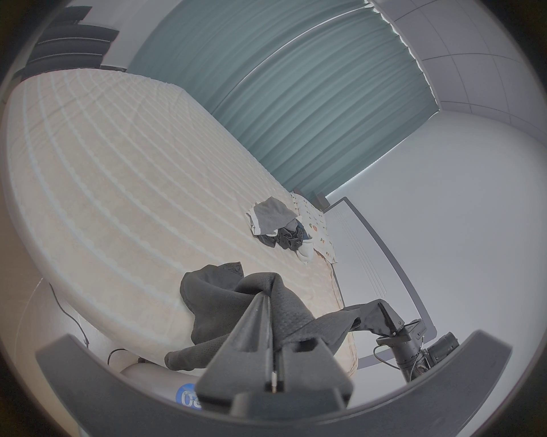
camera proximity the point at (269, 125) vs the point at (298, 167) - The point at (269, 125)
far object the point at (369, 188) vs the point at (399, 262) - The point at (369, 188)
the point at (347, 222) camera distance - 1.29 m
